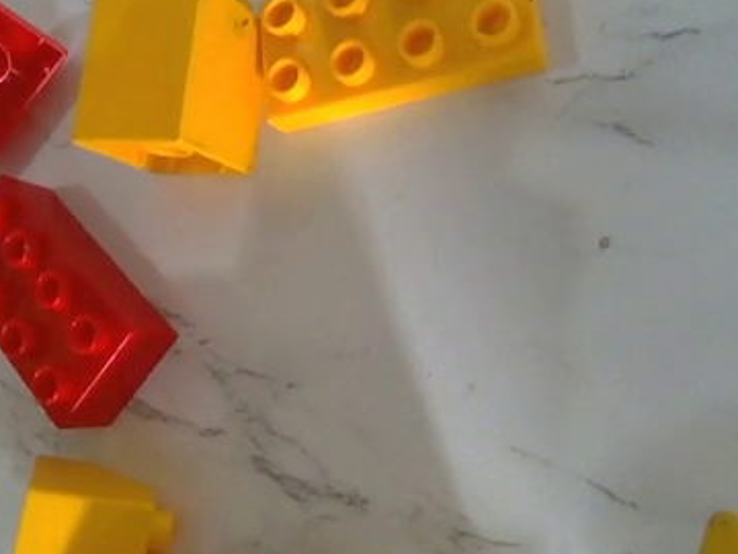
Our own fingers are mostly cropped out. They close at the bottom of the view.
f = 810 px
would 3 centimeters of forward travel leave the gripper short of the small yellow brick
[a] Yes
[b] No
a
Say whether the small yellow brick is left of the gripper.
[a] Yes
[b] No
a
